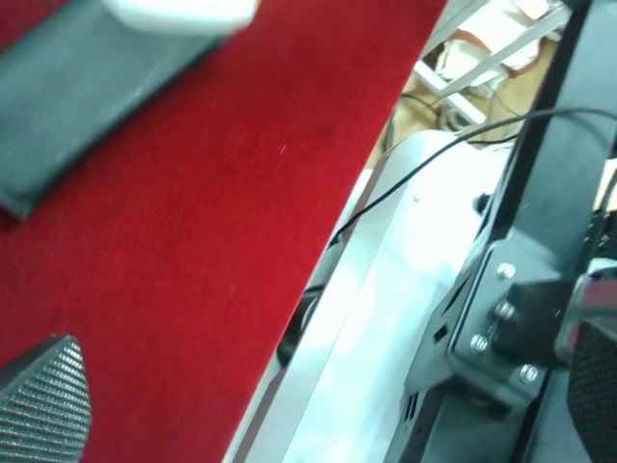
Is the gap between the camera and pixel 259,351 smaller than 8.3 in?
Nope
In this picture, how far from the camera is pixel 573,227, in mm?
492 mm
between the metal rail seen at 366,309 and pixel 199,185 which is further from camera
The metal rail seen at 366,309
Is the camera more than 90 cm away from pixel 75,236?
Nope
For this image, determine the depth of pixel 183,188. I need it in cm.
37.5 cm
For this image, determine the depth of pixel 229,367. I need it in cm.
36.6 cm
